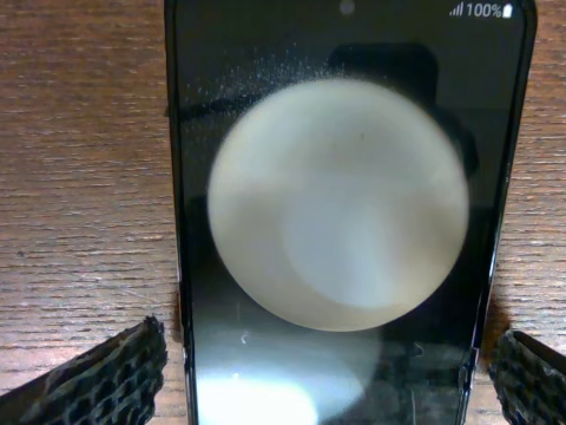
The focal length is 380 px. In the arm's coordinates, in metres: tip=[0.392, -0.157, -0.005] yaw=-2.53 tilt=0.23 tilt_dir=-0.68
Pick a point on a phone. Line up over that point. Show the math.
Phone: at (277, 371)
Spot straight below the gripper: (332, 347)
Error right in the image ~ -0.014 m
Error up in the image ~ -0.008 m
Image right, in the arm's axes = (cos(yaw), sin(yaw)) = (cos(-2.53), sin(-2.53)) = (-0.819, -0.574)
Image up, in the arm's axes = (-sin(yaw), cos(yaw)) = (0.574, -0.819)
Move = error right * image right + error up * image up = -0.014 * (-0.819, -0.574) + (-0.008) * (0.574, -0.819) = (0.007, 0.015) m
Goal = tip + move = (0.392, -0.157) + (0.007, 0.015) = (0.399, -0.142) m
Length of the move = sqrt(0.007**2 + 0.015**2) = 0.017 m
Already lined up (within 0.02 m)? 0.017 < 0.02, so yes
